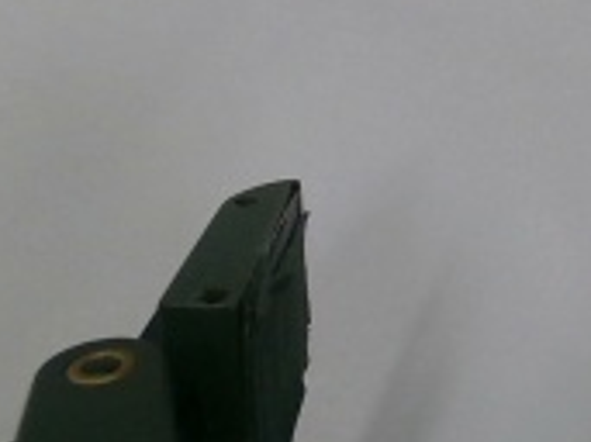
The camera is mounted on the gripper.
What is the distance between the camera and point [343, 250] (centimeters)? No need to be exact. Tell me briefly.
Point [343, 250] has a depth from the camera of 17 cm.
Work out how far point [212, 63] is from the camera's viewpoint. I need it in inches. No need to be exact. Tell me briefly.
The camera is separated from point [212, 63] by 7 in.
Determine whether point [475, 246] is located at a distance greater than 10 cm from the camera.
yes
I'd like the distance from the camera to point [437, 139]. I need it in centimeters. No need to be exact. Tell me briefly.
Looking through the camera, point [437, 139] is about 18 cm away.
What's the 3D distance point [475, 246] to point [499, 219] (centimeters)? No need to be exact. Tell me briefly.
Taking depth into account, point [475, 246] and point [499, 219] are 1 cm apart.
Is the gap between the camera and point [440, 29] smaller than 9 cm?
no
